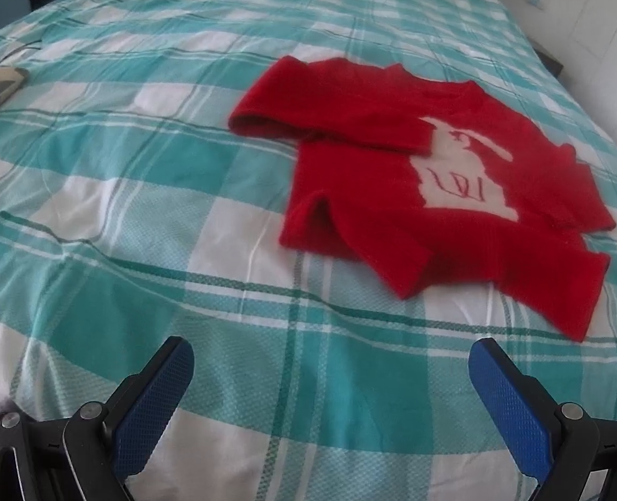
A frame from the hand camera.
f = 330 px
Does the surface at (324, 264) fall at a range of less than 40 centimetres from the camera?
yes
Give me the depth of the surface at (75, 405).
14 centimetres
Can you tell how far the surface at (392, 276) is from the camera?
23 centimetres
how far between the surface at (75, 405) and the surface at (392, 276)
22 centimetres
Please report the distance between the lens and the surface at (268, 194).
27 centimetres
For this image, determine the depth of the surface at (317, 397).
18 centimetres
